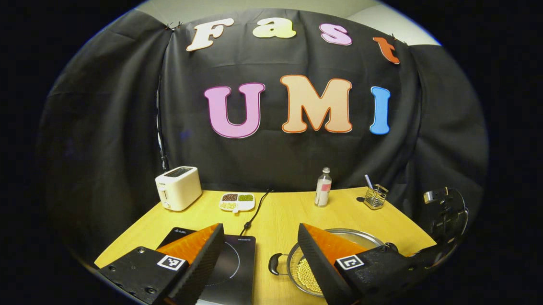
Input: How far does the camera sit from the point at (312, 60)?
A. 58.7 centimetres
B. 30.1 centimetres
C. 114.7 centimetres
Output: A
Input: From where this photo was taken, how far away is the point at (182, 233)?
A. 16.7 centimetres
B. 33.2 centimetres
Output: B
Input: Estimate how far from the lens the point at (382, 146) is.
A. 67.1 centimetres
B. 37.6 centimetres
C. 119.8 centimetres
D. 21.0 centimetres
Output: A
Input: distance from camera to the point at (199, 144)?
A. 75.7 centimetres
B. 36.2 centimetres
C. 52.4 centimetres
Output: A
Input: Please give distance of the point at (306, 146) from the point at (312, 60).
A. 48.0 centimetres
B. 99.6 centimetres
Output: A
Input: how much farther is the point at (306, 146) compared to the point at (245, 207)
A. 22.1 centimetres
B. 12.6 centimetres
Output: B
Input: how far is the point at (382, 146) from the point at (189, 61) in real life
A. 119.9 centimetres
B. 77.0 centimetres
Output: A
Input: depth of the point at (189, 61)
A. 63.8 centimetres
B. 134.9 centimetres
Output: A
